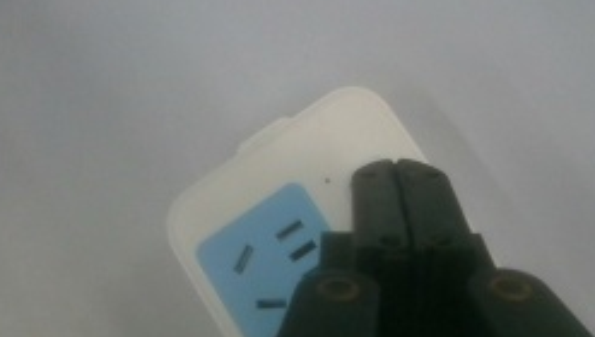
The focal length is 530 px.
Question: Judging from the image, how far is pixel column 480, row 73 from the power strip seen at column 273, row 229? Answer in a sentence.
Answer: distance from pixel column 480, row 73 to the power strip seen at column 273, row 229 is roughly 8.5 centimetres

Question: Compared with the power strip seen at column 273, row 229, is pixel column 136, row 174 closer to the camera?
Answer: Nope.

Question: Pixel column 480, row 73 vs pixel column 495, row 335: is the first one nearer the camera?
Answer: Nope.

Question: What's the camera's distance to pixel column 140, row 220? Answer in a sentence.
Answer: From the lens, pixel column 140, row 220 is about 18.0 centimetres away.

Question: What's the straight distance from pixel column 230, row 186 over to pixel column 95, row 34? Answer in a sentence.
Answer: Going straight from pixel column 230, row 186 to pixel column 95, row 34 covers 8.5 centimetres.

